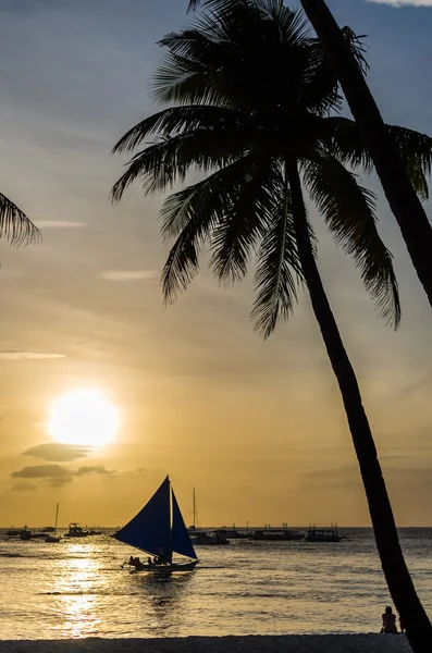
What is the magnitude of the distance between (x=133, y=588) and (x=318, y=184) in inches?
2686

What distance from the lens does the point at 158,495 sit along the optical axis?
232 feet

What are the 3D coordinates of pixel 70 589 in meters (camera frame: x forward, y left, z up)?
(76.25, 14.24, -25.67)

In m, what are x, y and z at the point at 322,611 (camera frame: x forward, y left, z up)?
(55.72, -7.61, -20.31)

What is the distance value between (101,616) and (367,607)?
65.7ft

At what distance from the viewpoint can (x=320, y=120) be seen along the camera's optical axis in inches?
570

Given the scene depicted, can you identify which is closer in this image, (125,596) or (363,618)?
(363,618)

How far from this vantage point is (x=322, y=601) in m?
63.0

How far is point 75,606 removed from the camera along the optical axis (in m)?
58.5

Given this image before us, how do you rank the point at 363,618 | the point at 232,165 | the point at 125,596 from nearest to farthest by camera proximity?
the point at 232,165
the point at 363,618
the point at 125,596

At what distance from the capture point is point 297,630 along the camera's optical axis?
1729 inches

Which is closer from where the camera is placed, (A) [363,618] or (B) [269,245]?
(B) [269,245]

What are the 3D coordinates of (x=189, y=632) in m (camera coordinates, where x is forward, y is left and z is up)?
(42.28, 1.41, -16.59)

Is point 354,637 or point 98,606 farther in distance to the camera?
point 98,606

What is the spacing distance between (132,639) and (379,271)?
9.29m

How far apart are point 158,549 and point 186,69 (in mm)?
65704

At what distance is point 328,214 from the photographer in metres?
14.6

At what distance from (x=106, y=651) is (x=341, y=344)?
7451mm

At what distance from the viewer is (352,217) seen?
13992 millimetres

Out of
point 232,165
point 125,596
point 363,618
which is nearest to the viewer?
point 232,165

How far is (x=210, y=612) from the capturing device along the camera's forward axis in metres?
54.3

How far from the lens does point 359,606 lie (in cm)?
5884

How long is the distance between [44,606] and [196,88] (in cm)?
5016
